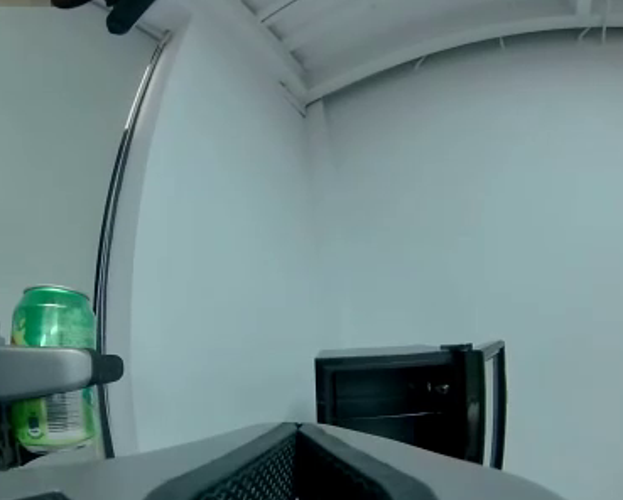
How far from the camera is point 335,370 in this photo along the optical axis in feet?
1.84

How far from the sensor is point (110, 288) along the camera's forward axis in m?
0.68

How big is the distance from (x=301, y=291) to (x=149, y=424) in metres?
0.90

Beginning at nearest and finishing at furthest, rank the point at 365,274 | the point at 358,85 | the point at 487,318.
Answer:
the point at 487,318
the point at 365,274
the point at 358,85

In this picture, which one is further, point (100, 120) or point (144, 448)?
point (100, 120)

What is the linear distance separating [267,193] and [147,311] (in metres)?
0.79

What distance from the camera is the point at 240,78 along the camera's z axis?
1.25m

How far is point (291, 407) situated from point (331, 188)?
126.1 centimetres

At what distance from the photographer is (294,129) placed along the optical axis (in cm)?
165.3

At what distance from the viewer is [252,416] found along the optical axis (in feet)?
2.58

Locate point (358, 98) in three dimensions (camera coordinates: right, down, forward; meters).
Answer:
(0.330, -1.060, 1.711)

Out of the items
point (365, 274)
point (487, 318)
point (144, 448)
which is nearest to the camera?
point (144, 448)

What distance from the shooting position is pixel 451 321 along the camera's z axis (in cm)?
112.0

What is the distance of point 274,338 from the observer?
39.83 inches

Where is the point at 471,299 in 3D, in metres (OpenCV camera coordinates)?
(0.770, 0.210, 1.098)

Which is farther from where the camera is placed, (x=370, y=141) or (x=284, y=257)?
(x=370, y=141)

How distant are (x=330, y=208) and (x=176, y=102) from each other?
987 millimetres

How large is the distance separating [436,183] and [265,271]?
1.01m

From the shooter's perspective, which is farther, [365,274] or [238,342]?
[365,274]

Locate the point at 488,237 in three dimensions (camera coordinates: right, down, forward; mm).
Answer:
(857, -91, 1126)

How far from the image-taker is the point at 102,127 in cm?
80.2

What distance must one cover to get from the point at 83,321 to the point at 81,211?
0.84 metres

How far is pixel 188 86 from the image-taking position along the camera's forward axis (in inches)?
36.22
